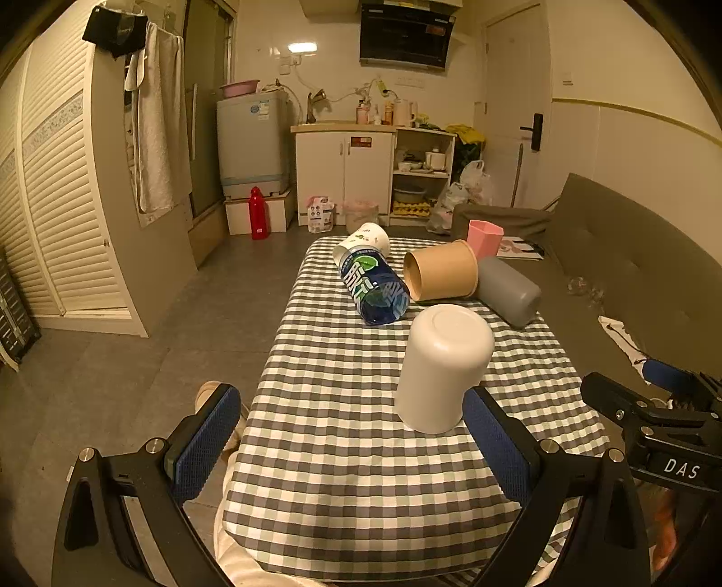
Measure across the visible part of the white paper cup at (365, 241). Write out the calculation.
Real size ≈ 9.4 cm
Endpoints: (334, 247), (388, 237)
Size in the image = √((388 − 334)² + (247 − 237)²) = 55 px
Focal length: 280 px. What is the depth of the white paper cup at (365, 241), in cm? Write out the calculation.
Depth = focal length × real size / size in the image = 280 × 9.4 / 55 = 47.9 cm
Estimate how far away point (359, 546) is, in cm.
14.5
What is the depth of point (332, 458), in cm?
20.8
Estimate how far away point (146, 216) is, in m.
0.942
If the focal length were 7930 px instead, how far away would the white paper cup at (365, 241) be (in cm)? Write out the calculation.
Depth = focal length × real size / size in the image = 7930 × 9.4 / 55 = 1355.3 cm
